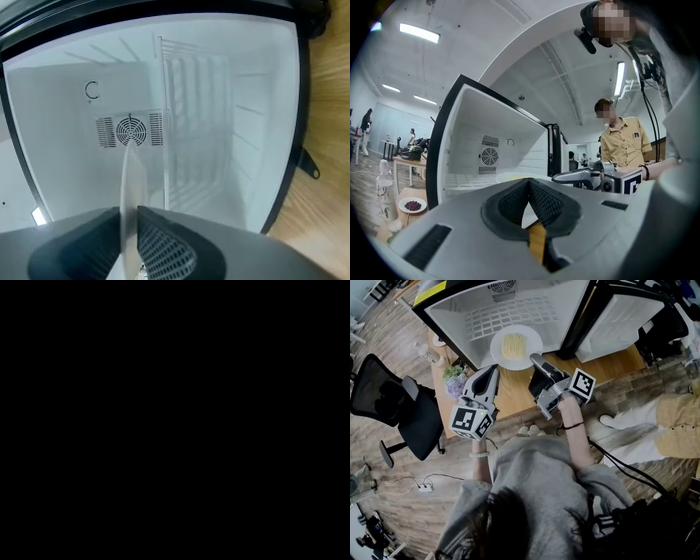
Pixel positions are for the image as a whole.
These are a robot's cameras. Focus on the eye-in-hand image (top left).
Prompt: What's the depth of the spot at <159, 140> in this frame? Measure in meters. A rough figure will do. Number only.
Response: 0.40

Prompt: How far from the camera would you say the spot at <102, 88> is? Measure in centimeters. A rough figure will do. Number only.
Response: 33

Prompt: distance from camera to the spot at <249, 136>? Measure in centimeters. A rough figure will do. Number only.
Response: 31

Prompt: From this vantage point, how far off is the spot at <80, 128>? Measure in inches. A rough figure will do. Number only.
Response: 13

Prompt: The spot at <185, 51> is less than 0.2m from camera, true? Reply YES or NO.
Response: NO

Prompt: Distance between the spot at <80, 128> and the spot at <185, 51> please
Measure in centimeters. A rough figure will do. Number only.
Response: 31

